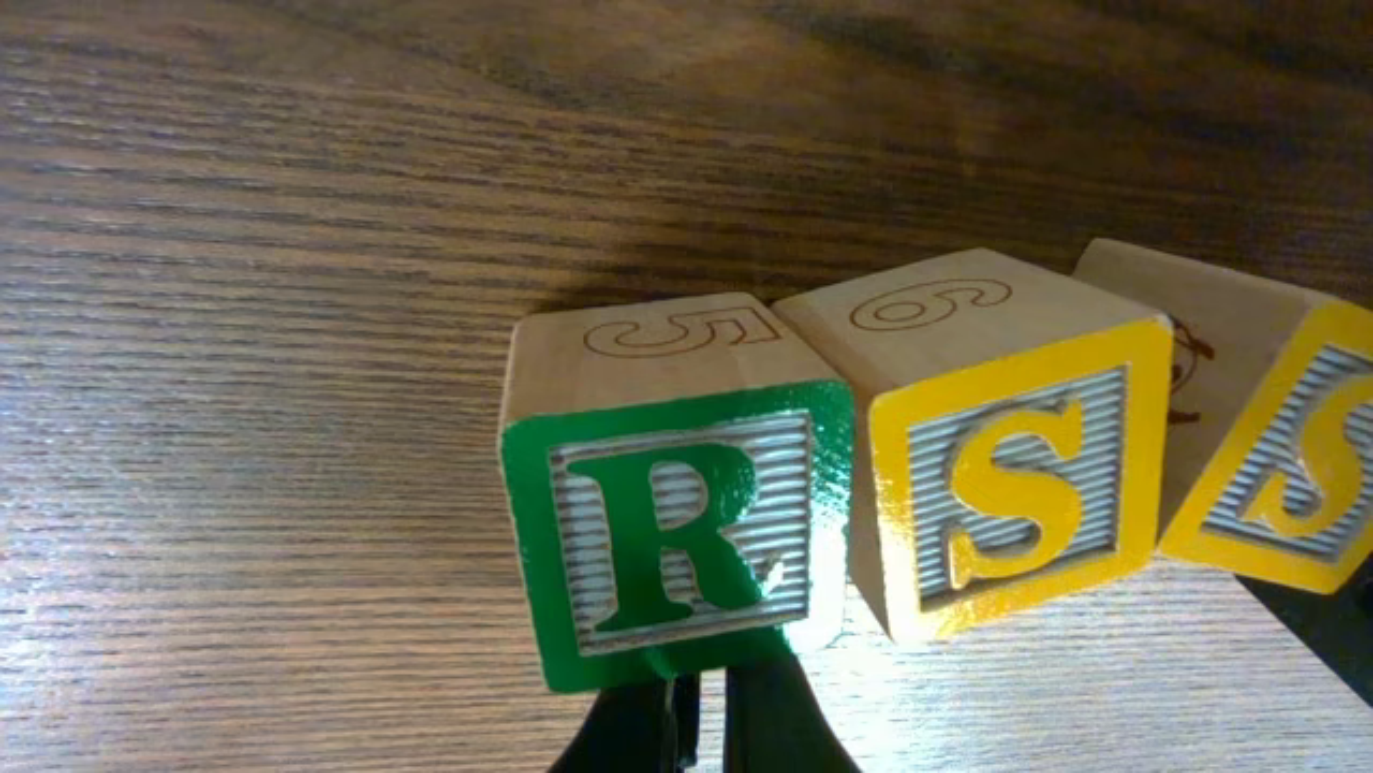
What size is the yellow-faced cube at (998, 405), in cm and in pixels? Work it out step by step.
Actual size ≈ 4.1 cm
Edges: (954, 254), (1054, 596)
Size in pixels = √((1054 - 954)² + (596 - 254)²) = 356 px
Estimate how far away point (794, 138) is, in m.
0.081
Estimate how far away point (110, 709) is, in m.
0.093
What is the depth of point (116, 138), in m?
0.069
